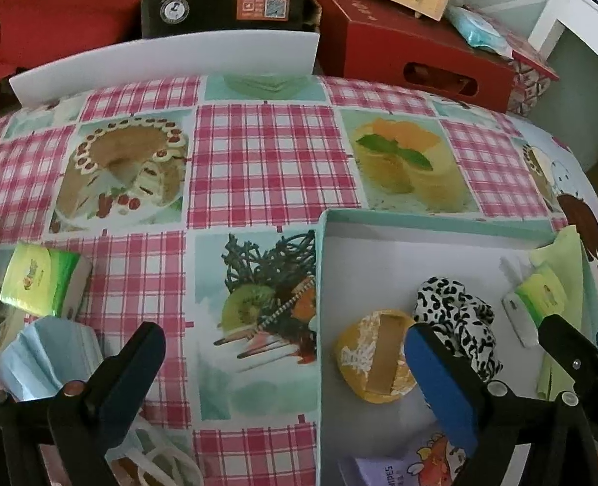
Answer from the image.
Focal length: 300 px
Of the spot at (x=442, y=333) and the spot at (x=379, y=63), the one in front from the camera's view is the spot at (x=442, y=333).
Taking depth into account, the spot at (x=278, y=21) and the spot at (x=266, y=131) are 158 mm apart.
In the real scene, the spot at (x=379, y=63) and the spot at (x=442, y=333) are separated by 349 mm, point to point.
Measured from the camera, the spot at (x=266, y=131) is 237 mm away.
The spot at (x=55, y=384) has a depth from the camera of 97 mm.
